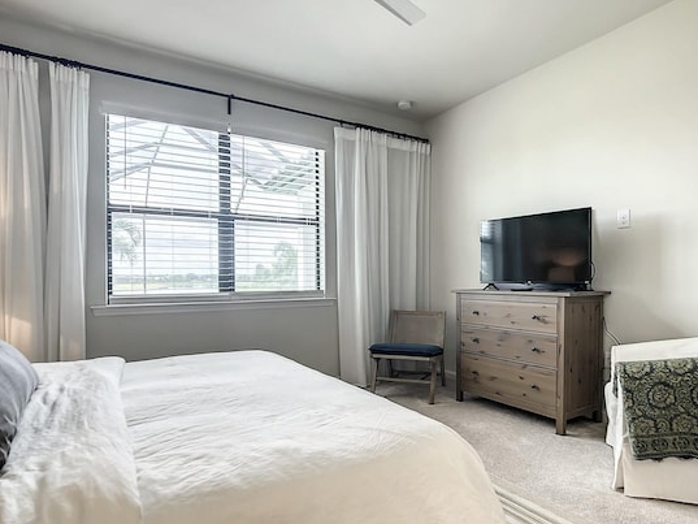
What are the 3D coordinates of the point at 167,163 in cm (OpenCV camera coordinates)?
(-141, -77, 342)

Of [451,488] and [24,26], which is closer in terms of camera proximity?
[451,488]

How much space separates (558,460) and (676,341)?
37.0 inches

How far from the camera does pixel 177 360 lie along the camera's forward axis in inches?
94.6

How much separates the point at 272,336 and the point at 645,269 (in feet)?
9.45

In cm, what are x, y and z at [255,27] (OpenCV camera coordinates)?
(-63, -159, 297)

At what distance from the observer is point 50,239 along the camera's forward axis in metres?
2.88

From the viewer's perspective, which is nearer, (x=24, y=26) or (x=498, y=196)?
(x=24, y=26)

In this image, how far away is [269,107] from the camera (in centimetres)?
383

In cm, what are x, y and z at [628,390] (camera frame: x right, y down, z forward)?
(133, 61, 199)

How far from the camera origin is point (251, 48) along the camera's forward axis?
10.7 ft

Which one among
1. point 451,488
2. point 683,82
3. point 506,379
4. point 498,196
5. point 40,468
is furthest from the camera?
point 498,196

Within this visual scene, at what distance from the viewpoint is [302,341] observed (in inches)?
154

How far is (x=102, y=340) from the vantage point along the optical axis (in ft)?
10.2

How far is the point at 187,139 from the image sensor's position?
3.51m

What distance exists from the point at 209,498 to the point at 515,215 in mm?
3403

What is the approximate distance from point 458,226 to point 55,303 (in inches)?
134

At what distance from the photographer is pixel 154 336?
329cm

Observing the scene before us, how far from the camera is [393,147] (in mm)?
4404

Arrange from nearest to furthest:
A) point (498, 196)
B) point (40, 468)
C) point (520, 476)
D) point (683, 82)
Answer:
point (40, 468)
point (520, 476)
point (683, 82)
point (498, 196)

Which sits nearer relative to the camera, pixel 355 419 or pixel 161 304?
pixel 355 419

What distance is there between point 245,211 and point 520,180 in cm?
239

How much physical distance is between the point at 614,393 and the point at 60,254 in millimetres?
3447
